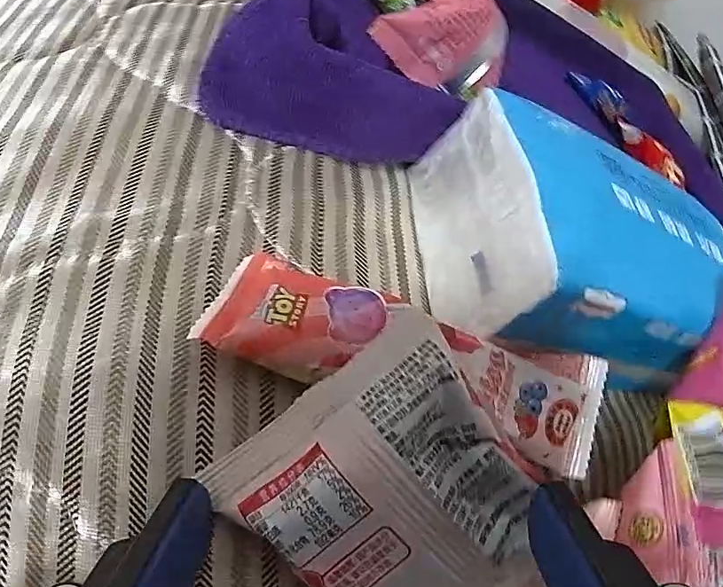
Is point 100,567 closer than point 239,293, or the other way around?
point 100,567

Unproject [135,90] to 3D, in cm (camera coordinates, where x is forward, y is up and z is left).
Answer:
(17.9, 7.6, 8.2)

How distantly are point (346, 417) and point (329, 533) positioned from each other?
0.084ft

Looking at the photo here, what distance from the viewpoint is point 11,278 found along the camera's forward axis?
0.405ft

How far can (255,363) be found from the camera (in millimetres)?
134

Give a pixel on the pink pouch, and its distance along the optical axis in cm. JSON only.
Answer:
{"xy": [443, 34], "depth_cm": 21.0}

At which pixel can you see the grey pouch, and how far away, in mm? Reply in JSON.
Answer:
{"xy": [381, 504], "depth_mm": 111}

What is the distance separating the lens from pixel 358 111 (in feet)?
0.61

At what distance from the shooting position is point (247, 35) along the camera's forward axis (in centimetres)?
17.1

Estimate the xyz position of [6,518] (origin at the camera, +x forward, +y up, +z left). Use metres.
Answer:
(0.094, -0.047, 0.079)

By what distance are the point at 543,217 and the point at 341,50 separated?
0.494 ft

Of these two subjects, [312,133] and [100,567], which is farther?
[312,133]

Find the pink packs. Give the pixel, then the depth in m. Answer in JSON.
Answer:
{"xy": [308, 326], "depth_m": 0.136}

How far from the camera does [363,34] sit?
0.852 ft

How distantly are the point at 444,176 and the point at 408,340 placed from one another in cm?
9.0

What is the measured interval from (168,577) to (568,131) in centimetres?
17.7

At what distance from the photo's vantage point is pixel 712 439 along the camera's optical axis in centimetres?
13.8

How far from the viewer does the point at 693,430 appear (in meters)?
0.14

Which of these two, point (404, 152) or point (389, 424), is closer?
point (389, 424)

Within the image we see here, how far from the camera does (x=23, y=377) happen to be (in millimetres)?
112
